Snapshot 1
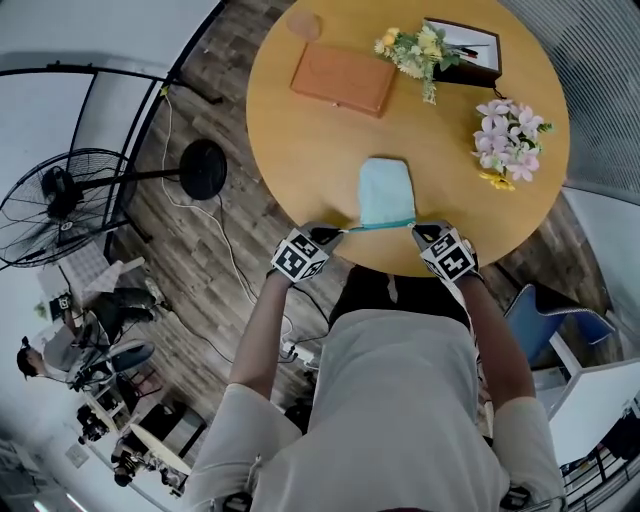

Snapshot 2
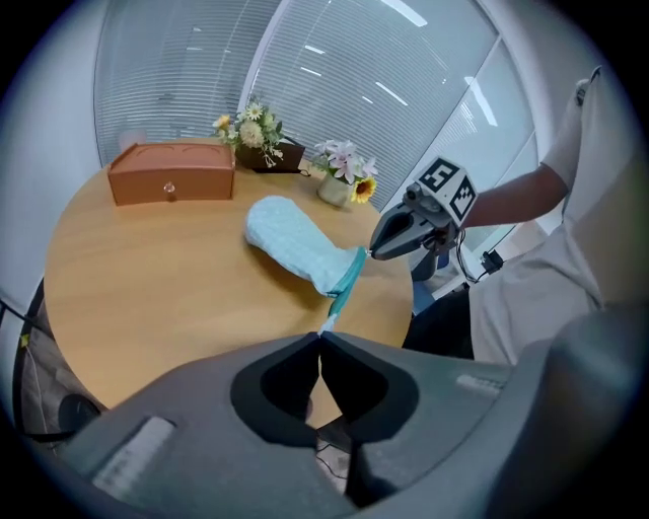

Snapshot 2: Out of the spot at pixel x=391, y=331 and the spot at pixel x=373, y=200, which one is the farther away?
The spot at pixel x=373, y=200
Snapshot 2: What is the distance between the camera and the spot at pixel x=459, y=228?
0.192 meters
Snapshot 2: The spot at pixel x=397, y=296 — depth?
0.330 meters
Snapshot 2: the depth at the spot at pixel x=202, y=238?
0.207 meters
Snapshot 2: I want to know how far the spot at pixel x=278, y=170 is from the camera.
0.493 meters
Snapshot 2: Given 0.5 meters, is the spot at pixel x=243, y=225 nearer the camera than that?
Yes
